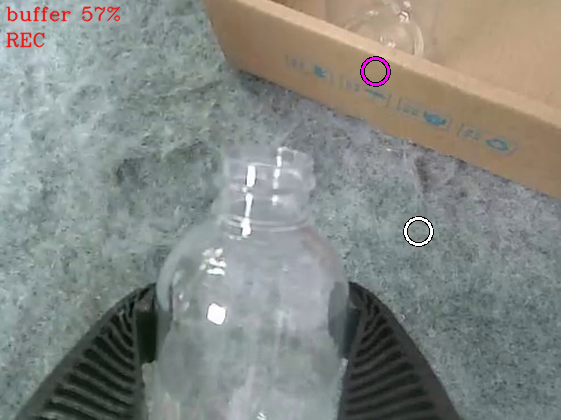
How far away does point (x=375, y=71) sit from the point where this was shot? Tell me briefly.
Roughly 18.8 cm.
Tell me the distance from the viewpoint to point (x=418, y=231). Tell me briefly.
Around 21.3 cm.
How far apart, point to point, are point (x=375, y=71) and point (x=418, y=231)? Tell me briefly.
6.9 cm or so.
